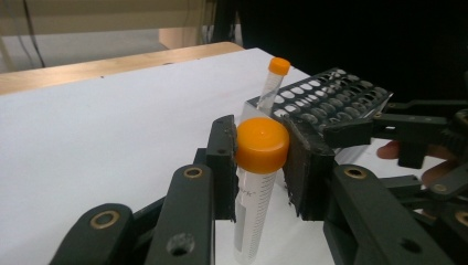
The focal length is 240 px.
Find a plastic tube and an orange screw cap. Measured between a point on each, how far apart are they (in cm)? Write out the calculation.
Plastic tube: pixel (278, 67), depth: about 24.2 cm
Orange screw cap: pixel (262, 134), depth: about 9.7 cm
Gap across the image: about 7.4 cm
Depth gap = 24.2 - 9.7 = 14.5 cm
Straight-line distance = sqrt(gap across the image^2 + depth gap^2) = sqrt(7.4^2 + 14.5^2) = 16.3 cm
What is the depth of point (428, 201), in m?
0.143
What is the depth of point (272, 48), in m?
1.379
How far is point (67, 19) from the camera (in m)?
1.241
